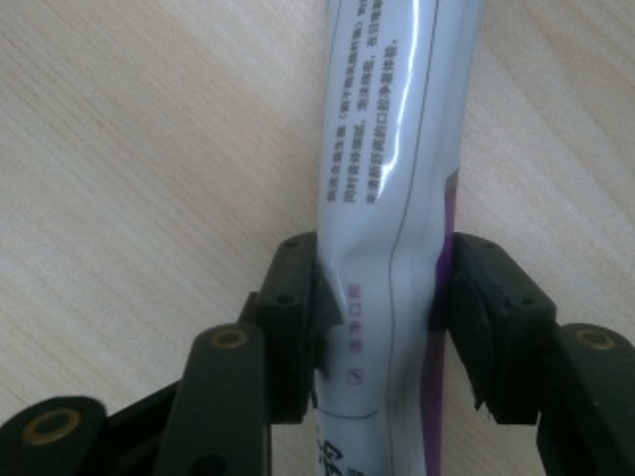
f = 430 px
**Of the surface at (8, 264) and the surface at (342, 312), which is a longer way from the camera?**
the surface at (8, 264)

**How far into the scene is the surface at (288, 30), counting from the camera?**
114 mm

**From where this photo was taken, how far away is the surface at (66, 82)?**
119 mm

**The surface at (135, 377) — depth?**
125 mm

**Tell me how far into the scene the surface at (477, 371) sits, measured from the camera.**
77 mm

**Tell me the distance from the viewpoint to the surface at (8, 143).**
121 mm

